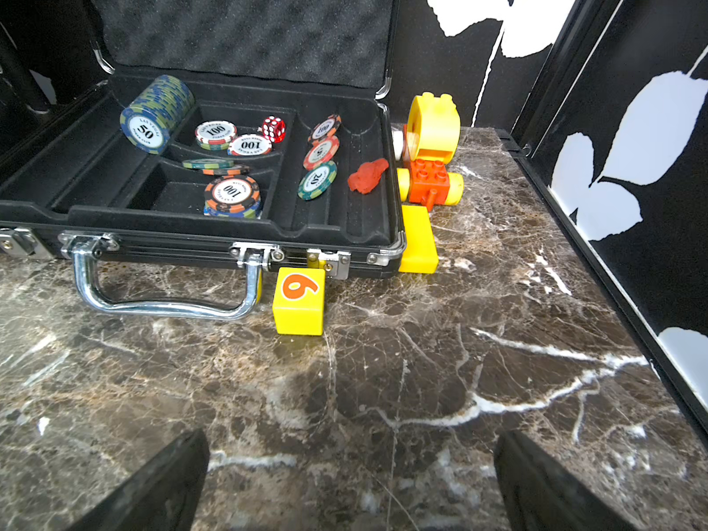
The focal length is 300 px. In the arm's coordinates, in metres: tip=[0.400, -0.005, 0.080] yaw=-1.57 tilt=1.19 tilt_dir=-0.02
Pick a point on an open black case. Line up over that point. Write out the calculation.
Open black case: at (64, 183)
Going straight down, the gripper lands at: (340, 480)
Offset right in the picture ~ -0.216 m
Offset up in the picture ~ 0.169 m
Picture right, in the arm's axes = (cos(yaw), sin(yaw)) = (cos(-1.57), sin(-1.57)) = (0.001, -1.000)
Picture up, in the arm's axes = (-sin(yaw), cos(yaw)) = (1.000, 0.001)
Move = offset right * picture right + offset up * picture up = -0.216 * (0.001, -1.000) + 0.169 * (1.000, 0.001) = (0.169, 0.216) m
Target = tip + move = (0.400, -0.005) + (0.169, 0.216) = (0.569, 0.211) m
Length of the move = sqrt(0.169**2 + 0.216**2) = 0.274 m
Lined up before moving (within 0.02 m)? 0.274 >= 0.02, so no
